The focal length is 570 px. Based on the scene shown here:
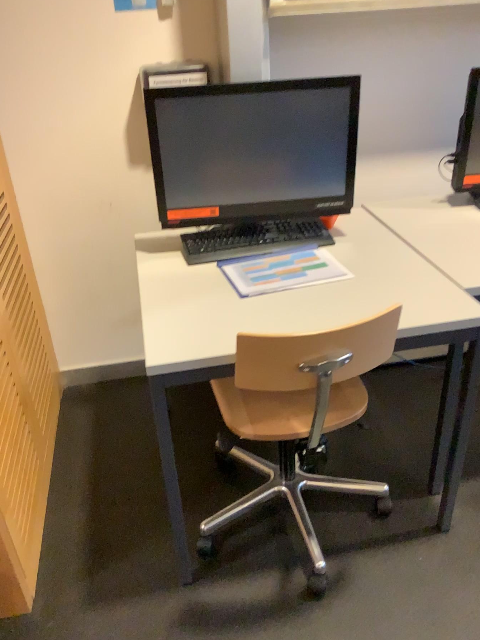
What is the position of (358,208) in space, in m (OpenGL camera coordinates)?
(0.43, 0.40, -2.06)

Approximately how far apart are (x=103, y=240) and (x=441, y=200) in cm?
130

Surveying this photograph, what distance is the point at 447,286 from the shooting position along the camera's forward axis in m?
1.45

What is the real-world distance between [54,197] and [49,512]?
1071 millimetres

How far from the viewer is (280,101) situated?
5.09ft

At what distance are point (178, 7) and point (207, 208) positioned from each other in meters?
0.70

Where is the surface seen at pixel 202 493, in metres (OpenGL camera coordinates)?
(-0.12, -0.56, -1.85)

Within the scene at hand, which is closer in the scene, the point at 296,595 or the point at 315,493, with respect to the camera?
the point at 296,595

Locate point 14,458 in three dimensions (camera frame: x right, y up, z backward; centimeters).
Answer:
(-61, -37, -155)

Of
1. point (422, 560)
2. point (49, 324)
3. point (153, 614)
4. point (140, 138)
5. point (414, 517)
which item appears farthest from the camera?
point (49, 324)

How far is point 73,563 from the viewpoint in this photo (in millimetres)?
1652

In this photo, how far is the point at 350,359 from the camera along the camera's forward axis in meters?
1.23

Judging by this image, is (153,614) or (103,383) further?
(103,383)

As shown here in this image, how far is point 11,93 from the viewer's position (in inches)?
72.5

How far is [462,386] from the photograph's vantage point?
1.49 m

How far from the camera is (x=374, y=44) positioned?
1.98m

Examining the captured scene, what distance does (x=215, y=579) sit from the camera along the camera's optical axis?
1.59 meters

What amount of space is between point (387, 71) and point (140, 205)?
102 centimetres

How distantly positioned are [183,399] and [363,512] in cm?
85

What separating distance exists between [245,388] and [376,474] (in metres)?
0.81

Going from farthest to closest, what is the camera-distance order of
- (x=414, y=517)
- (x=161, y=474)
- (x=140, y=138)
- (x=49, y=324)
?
(x=49, y=324) > (x=140, y=138) > (x=414, y=517) > (x=161, y=474)

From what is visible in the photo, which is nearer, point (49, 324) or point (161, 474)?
point (161, 474)

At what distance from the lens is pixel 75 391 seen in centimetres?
239
